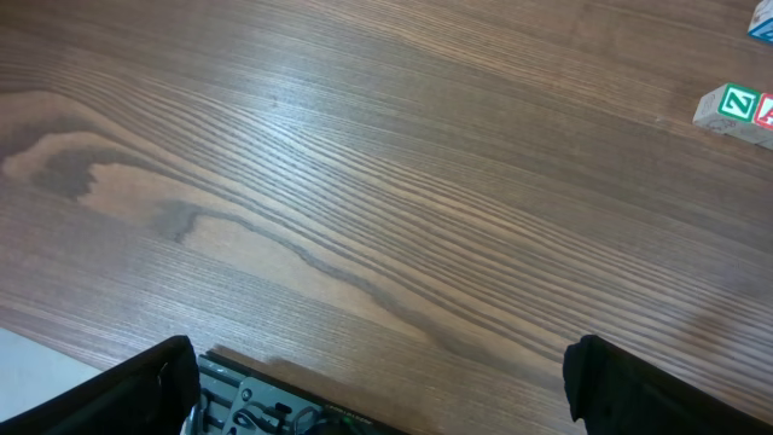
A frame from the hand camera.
(1) What is the vertical displacement of the green-faced cube seen at column 728, row 106 from the gripper axis in the end effector's frame? A rough figure will do.
Solution: Up: 0.01 m.
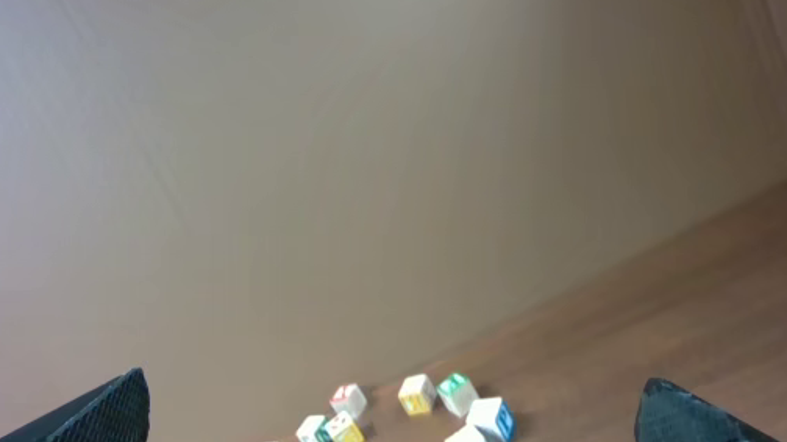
(2) What is the vertical displacement of the plain whitish cube seen at column 489, row 417 from the gripper axis in the end effector's frame?
A) down: 0.29 m
B) up: 0.29 m
Solution: A)
